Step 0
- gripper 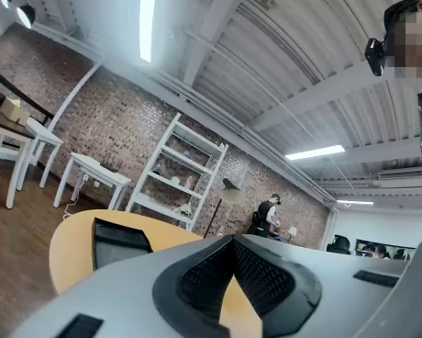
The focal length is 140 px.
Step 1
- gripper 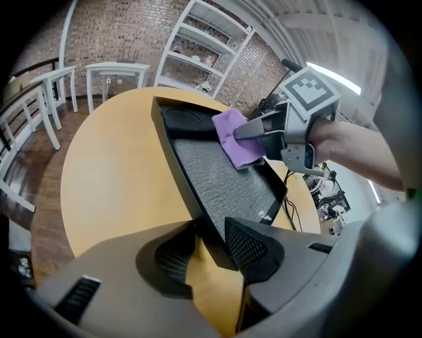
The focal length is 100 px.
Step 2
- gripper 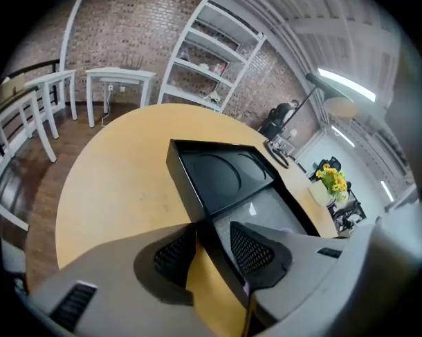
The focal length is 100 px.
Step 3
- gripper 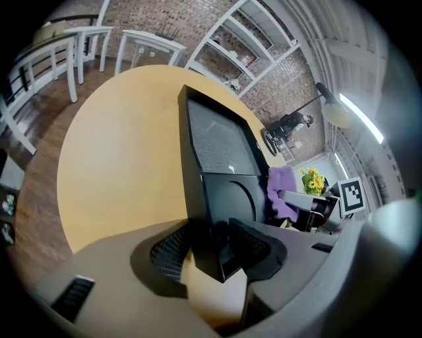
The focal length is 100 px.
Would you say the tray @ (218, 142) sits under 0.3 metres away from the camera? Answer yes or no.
Yes
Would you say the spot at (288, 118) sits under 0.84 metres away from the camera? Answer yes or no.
No
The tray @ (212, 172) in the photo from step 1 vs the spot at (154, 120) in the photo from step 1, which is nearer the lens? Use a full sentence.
Looking at the tray @ (212, 172) in the photo from step 1 and the spot at (154, 120) in the photo from step 1, what sits nearer the lens is the tray @ (212, 172) in the photo from step 1.
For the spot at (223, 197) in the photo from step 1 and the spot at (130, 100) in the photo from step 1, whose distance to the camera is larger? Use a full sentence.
Of the pair the spot at (223, 197) in the photo from step 1 and the spot at (130, 100) in the photo from step 1, the one farther out is the spot at (130, 100) in the photo from step 1.
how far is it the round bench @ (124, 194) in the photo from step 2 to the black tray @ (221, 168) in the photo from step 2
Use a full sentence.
A straight line from the round bench @ (124, 194) in the photo from step 2 to the black tray @ (221, 168) in the photo from step 2 would be 0.14 metres long.
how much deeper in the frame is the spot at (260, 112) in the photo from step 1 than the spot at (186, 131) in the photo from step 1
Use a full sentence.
Compared with the spot at (186, 131) in the photo from step 1, the spot at (260, 112) in the photo from step 1 is farther from the lens by 1.87 metres.
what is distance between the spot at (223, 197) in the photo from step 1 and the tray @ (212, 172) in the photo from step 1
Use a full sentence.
The 3D distance between the spot at (223, 197) in the photo from step 1 and the tray @ (212, 172) in the photo from step 1 comes to 0.04 metres.
